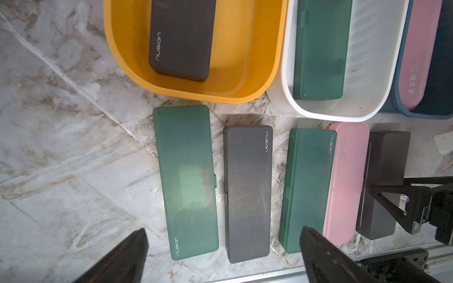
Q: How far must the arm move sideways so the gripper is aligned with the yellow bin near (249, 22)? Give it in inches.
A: 1.3 inches right
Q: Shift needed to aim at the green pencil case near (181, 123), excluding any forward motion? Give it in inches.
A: 2.1 inches left, 0.9 inches up
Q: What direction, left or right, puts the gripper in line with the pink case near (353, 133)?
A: Right
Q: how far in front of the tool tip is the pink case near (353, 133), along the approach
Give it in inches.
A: Roughly 7.2 inches
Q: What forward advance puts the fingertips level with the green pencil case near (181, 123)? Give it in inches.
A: Roughly 4.9 inches
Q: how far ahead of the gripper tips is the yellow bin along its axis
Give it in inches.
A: Roughly 7.8 inches
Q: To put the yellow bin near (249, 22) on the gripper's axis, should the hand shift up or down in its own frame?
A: Up
